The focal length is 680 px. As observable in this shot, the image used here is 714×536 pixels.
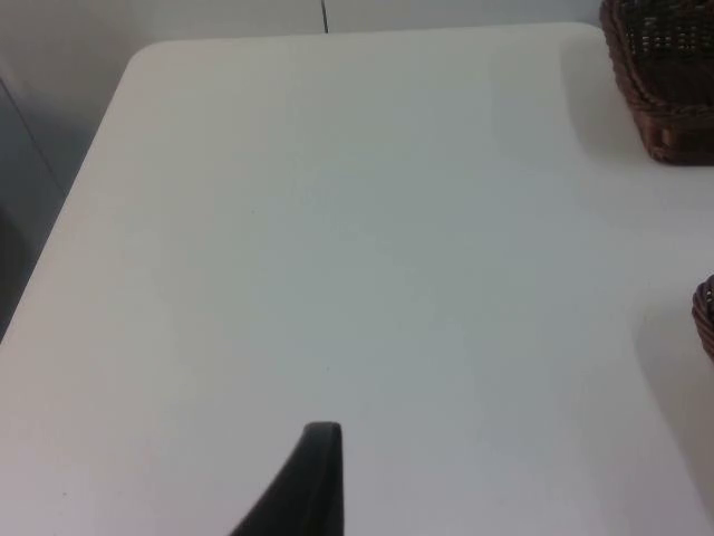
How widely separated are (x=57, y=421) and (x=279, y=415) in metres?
0.149

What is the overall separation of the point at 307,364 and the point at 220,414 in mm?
67

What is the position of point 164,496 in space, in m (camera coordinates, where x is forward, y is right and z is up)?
(0.421, -0.121, -0.132)

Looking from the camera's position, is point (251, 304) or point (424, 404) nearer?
point (424, 404)

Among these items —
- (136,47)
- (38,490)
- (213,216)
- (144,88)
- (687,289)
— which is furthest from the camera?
(136,47)

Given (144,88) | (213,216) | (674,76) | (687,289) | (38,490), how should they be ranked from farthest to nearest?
(144,88), (674,76), (213,216), (687,289), (38,490)

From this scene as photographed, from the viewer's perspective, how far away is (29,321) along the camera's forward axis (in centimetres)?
51.8

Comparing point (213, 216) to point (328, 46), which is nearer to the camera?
point (213, 216)

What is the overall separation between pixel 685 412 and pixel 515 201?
213 millimetres

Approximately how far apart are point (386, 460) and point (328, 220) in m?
0.219

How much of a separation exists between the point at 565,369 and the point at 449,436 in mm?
93

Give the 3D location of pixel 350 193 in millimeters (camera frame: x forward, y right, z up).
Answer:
(586, -10, 75)

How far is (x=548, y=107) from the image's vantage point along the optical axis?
64.2cm

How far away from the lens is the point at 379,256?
1.763 ft

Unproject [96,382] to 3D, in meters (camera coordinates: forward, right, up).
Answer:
(0.479, -0.185, -0.071)

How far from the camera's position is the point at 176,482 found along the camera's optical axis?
42.6 centimetres

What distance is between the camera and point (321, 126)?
0.649m

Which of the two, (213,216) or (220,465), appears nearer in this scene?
(220,465)

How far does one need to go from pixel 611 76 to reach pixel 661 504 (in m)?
0.428

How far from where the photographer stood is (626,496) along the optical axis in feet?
1.317

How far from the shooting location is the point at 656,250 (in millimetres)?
521

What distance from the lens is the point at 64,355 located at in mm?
495

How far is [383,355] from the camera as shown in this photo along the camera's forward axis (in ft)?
1.564
